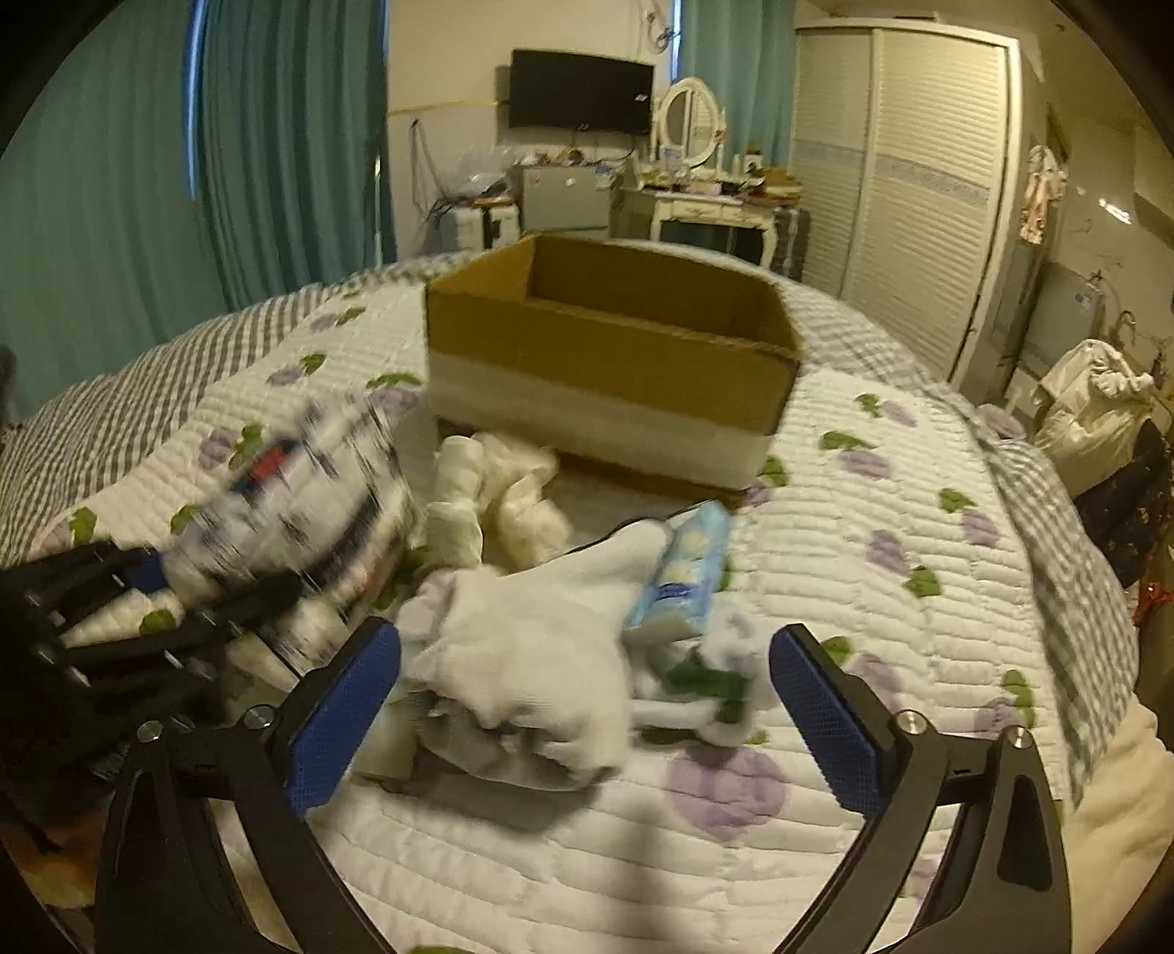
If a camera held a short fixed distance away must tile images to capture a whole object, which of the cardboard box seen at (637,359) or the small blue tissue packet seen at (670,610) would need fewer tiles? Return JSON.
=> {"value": "the small blue tissue packet"}
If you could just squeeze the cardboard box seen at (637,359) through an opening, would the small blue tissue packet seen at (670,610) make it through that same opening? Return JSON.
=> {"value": "yes"}
